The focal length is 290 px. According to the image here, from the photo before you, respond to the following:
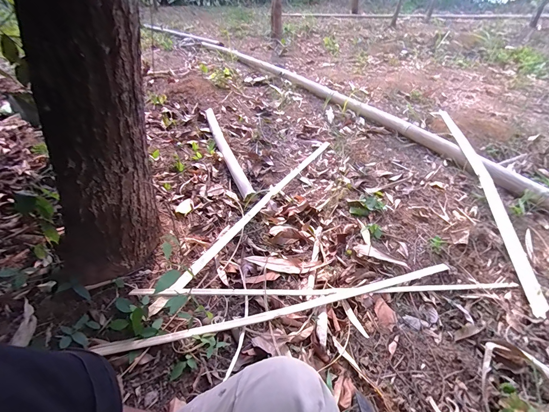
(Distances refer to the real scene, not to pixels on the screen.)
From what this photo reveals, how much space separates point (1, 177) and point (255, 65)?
6.444ft

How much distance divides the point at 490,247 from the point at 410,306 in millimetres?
348

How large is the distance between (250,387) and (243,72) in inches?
97.98

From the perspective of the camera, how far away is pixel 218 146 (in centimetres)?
130.4

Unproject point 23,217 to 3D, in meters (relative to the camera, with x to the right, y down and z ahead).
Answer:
(-0.884, 0.042, 1.012)

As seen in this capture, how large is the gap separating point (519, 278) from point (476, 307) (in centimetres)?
17.4

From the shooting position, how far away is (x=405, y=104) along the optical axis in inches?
71.24

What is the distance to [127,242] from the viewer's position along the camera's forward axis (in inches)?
28.17

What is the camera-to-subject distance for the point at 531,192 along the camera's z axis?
3.126 feet

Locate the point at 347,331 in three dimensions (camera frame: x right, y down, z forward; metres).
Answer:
(0.169, 0.289, 0.664)

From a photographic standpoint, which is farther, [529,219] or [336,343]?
[529,219]

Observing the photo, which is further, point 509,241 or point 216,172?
point 216,172

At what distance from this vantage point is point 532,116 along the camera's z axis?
1644mm

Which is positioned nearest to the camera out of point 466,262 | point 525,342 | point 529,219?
point 525,342

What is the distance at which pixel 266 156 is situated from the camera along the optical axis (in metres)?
1.285

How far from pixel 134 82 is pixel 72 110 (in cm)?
12.4

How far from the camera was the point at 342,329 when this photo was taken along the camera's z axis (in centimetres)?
66.8

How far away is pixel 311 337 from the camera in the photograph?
2.138 ft

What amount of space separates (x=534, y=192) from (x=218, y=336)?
1078 millimetres

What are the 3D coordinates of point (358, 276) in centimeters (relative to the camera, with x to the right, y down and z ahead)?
(22.8, 19.0, 77.7)

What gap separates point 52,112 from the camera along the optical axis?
0.535m

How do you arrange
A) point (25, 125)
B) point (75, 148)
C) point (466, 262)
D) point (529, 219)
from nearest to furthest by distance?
point (75, 148) → point (466, 262) → point (529, 219) → point (25, 125)

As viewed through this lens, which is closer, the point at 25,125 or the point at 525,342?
the point at 525,342
